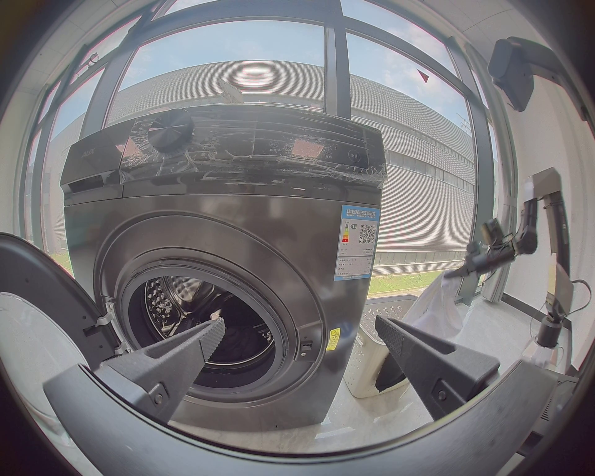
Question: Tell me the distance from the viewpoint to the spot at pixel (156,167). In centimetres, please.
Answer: The camera is 21.5 cm from the spot at pixel (156,167).

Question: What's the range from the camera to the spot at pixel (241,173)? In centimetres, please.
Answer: Looks like 26.1 cm.

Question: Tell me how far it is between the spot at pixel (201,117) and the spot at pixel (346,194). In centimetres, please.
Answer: About 30.4 cm apart.

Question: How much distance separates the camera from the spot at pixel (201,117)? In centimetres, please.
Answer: That's 22.2 cm.

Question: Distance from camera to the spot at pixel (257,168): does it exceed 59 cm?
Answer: No

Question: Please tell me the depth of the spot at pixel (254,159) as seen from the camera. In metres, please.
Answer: 0.264 m, roughly.

